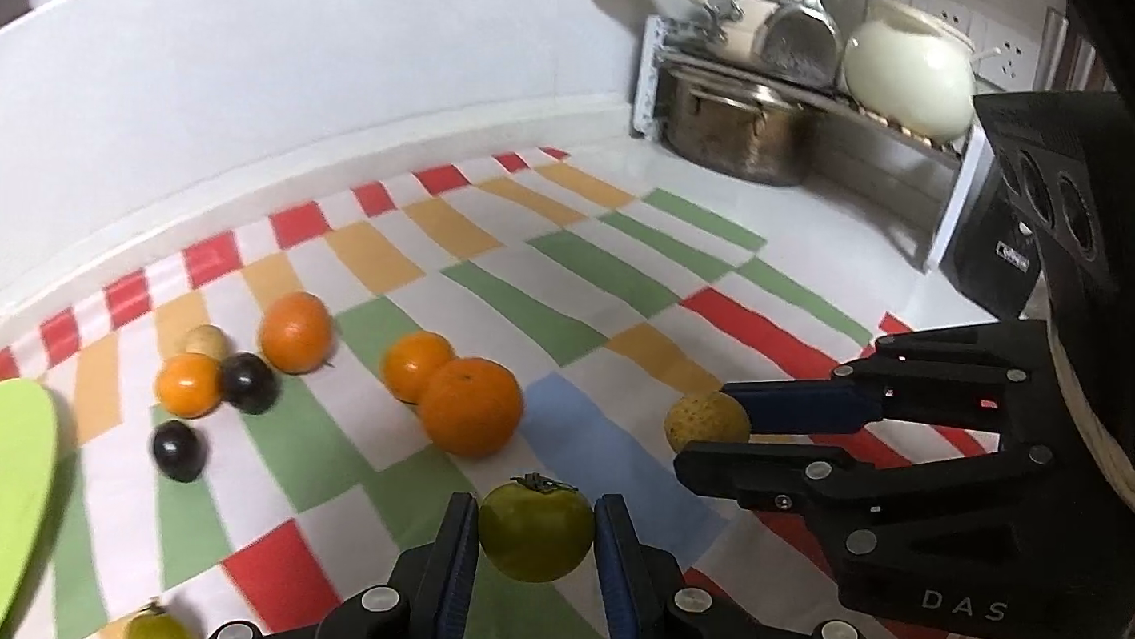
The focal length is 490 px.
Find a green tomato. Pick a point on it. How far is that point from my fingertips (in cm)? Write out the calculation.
Where the fingertips would meet: at (534, 511), depth ≈ 13.1 cm
Green tomato: at (535, 528), depth ≈ 11.5 cm
Forward = object depth − fingertip depth = 11.5 − 13.1 = -1.6 cm
Right of the fingertips ≈ 0.0 cm
Down from the fingertips ≈ 0.0 cm
Total distance = √(forward² + right² + down²) = √((-1.6)² + 0.0² + 0.0²) = 1.6 cm
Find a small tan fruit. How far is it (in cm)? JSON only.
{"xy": [204, 340], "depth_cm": 21.3}
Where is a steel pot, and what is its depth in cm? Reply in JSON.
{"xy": [737, 130], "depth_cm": 45.3}
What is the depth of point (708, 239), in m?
0.354
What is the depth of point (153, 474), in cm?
17.6
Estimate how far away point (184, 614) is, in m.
0.133
